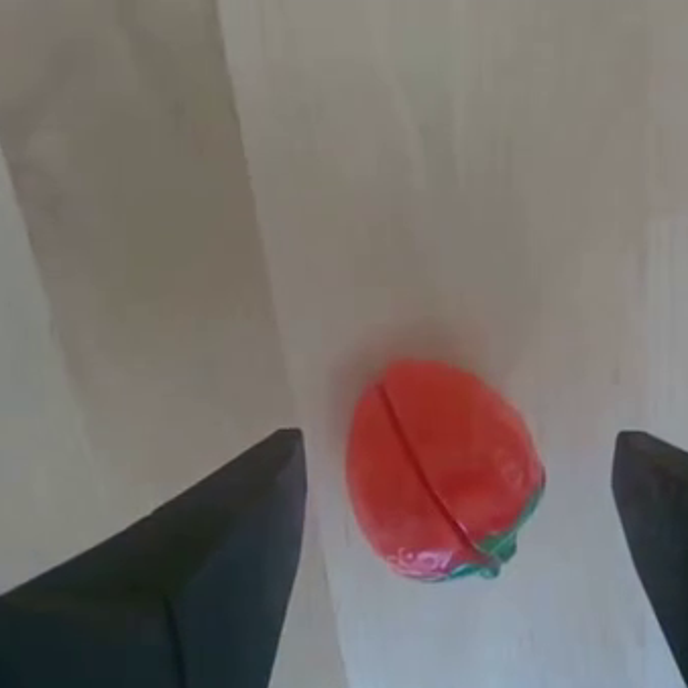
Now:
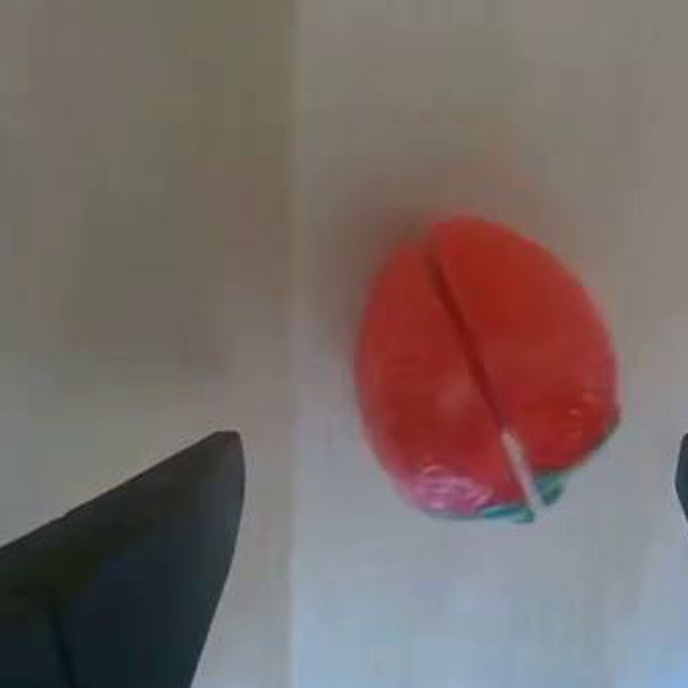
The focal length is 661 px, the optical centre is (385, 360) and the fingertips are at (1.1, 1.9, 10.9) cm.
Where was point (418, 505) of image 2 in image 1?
[407, 576]
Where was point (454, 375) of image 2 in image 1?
[407, 478]
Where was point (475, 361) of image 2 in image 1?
[416, 464]
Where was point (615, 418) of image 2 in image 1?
[540, 485]
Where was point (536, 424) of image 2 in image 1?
[474, 503]
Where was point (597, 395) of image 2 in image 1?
[520, 473]
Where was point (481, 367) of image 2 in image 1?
[426, 469]
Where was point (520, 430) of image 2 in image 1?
[462, 509]
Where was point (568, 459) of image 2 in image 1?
[509, 523]
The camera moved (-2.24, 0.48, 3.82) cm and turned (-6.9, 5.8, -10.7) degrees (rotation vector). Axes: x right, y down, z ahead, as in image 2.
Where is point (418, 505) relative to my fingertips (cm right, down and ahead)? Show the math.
Match in image 1: (407, 576)
Lens distortion: small
Without the rotation = (407, 576) rotated by (6.9, -5.8, 10.7) degrees = (308, 486)
Parallax in x = 308 − 418 = -110 px
Pixels from centre = 308 − 385 = -77 px
Depth = (focal length × move right − pixels from centre × move ahead) ÷ parallax = (661 × (-2.24) − (-77) × 3.82) ÷ (-110) = (-1480.64 − (-294.14)) ÷ (-110) = -1186.5 ÷ (-110) = 10.8 cm
Right of the camera = (x − centre x) × depth ÷ focal length = (418 − 385) × 10.8 ÷ 661 = 0.5 cm
Down from the camera = (y − centre y) × depth ÷ focal length = (505 − 360) × 10.8 ÷ 661 = 2.4 cm
Offset = (right, down, depth) − fingertips = (0.5, 2.4, 10.8) − (1.1, 1.9, 10.9) = (-0.6, 0.5, -0.1) cm
Between the fingers? yes
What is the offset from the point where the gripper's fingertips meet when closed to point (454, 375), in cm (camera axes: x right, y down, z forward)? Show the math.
Match in image 1: (407, 478)
Lens distortion: small
Without the rotation = (407, 478) rotated by (6.9, -5.8, 10.7) degrees = (326, 394)
Parallax in x = 326 − 454 = -128 px
Pixels from centre = 326 − 385 = -59 px
Depth = (focal length × move right − pixels from centre × move ahead) ÷ parallax = (661 × (-2.24) − (-59) × 3.82) ÷ (-128) = (-1480.64 − (-225.38)) ÷ (-128) = -1255.26 ÷ (-128) = 9.8 cm
Right of the camera = (x − centre x) × depth ÷ focal length = (454 − 385) × 9.8 ÷ 661 = 1.0 cm
Down from the camera = (y − centre y) × depth ÷ focal length = (375 − 360) × 9.8 ÷ 661 = 0.2 cm
Offset = (right, down, depth) − fingertips = (1.0, 0.2, 9.8) − (1.1, 1.9, 10.9) = (-0.1, -1.7, -1.1) cm
Between the fingers? no
